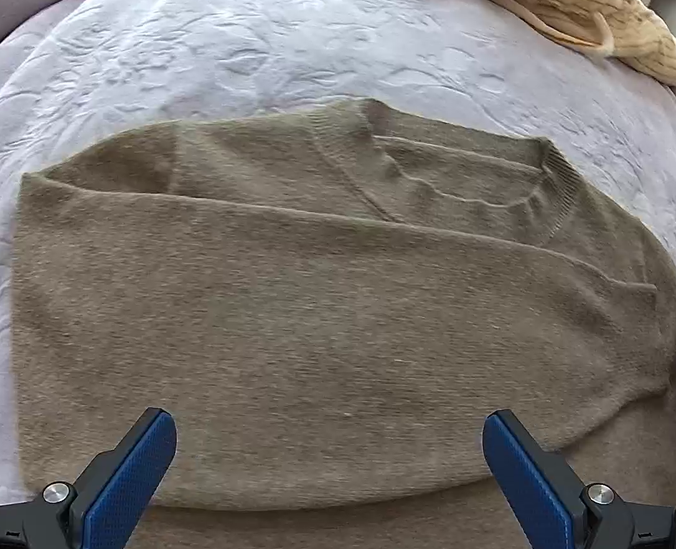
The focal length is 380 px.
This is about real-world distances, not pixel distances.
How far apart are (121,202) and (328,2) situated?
0.25m

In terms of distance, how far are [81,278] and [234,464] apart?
11.4cm

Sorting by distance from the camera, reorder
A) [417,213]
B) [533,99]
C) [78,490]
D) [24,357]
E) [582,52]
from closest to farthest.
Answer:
1. [78,490]
2. [24,357]
3. [417,213]
4. [533,99]
5. [582,52]

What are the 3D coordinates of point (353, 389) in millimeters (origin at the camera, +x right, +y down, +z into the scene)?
(7, 50, 163)

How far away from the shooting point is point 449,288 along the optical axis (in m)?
0.19

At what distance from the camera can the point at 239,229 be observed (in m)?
0.18

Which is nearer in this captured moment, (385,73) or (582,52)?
(385,73)

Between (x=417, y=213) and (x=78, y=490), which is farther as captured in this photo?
(x=417, y=213)

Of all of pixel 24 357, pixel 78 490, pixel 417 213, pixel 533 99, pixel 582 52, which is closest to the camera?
pixel 78 490

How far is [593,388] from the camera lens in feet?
0.64

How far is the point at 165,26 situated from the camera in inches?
9.12

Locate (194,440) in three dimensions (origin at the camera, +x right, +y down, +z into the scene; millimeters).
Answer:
(-59, 68, 140)

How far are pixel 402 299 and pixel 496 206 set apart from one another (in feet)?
0.30

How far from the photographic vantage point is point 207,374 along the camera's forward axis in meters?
0.15

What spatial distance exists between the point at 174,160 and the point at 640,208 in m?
0.37

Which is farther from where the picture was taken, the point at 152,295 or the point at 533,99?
the point at 533,99

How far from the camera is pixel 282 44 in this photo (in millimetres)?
242

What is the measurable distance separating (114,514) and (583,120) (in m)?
0.41

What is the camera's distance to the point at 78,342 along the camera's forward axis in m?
0.14

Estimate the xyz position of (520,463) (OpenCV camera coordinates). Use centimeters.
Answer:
(4.6, 4.6, 8.0)

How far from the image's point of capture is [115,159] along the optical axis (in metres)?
0.18

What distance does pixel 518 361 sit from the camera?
0.18 m

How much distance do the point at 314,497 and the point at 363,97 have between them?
0.767 ft
